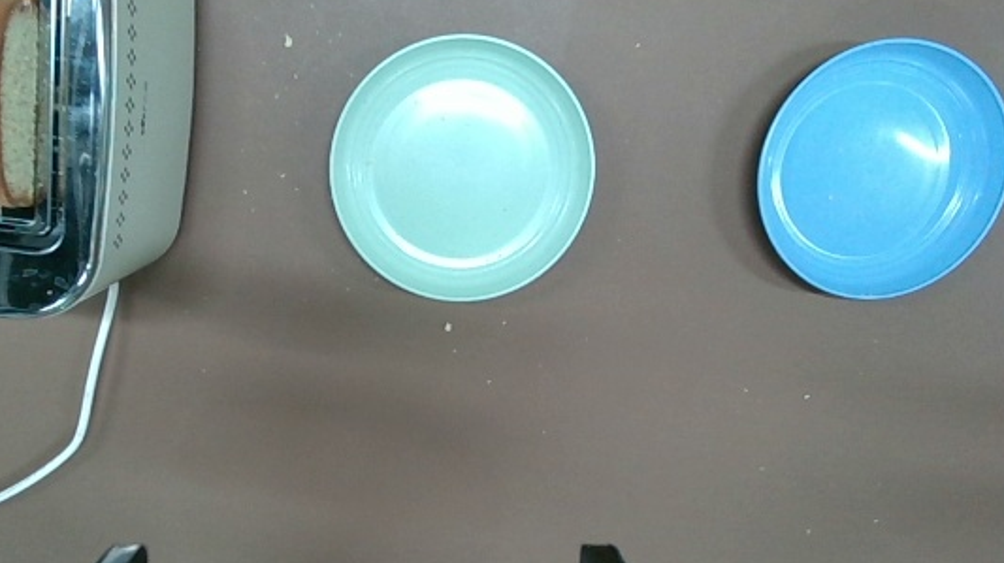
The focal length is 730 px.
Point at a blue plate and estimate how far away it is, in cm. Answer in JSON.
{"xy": [880, 164], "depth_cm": 56.9}
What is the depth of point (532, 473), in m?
0.627
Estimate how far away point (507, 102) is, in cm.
54.9
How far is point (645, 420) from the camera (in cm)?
61.9
